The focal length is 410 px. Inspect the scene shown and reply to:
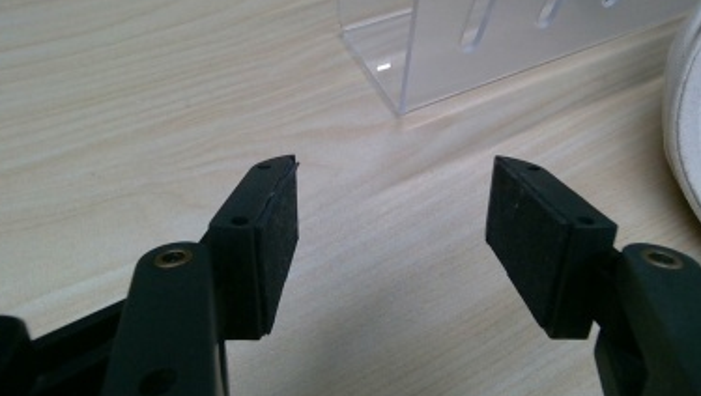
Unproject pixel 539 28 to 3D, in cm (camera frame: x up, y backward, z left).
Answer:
(7.4, -17.1, -8.2)

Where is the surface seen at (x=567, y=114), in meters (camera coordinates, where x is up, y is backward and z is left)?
(0.038, -0.182, -0.100)

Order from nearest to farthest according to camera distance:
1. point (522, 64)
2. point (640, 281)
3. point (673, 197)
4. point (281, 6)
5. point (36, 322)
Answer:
1. point (640, 281)
2. point (36, 322)
3. point (673, 197)
4. point (522, 64)
5. point (281, 6)

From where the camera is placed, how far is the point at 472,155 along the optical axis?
170 mm

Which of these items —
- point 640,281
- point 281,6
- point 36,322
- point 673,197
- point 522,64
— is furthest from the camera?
point 281,6

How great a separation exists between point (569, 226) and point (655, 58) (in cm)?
19.0

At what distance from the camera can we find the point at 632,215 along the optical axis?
0.155 metres

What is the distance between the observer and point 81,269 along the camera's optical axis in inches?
5.70

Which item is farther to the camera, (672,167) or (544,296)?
(672,167)

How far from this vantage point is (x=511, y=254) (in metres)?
0.097

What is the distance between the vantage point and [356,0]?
0.649ft

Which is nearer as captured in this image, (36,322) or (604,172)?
(36,322)

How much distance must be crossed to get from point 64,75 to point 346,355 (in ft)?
0.598

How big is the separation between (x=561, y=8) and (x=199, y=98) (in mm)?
164

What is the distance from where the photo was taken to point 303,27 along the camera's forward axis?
21.3 cm

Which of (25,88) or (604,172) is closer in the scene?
(604,172)

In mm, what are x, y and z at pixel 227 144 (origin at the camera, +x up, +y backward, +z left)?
(23, -173, 52)

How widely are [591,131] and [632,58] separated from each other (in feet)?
0.202

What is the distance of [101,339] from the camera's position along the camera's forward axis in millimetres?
70

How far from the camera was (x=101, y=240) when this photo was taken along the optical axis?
0.494 ft

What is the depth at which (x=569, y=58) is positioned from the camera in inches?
7.90

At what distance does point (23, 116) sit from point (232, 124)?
91 mm
